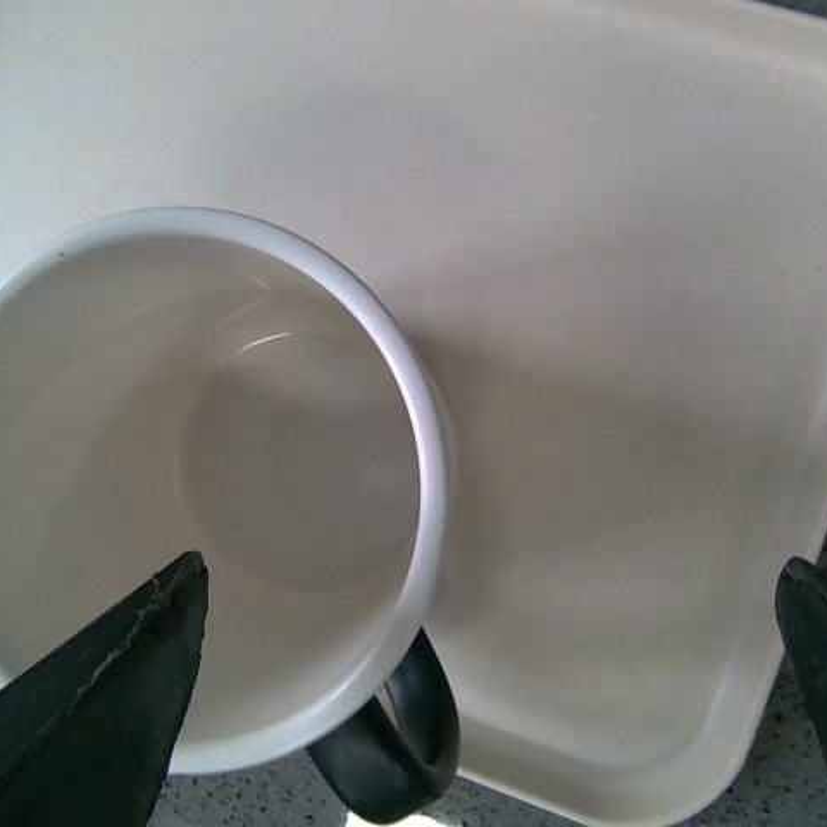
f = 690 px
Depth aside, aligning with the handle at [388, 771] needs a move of 1.6 centimetres left and 4.6 centimetres down.
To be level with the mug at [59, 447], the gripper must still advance 4.4 centimetres.
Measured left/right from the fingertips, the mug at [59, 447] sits 8.7 centimetres left.
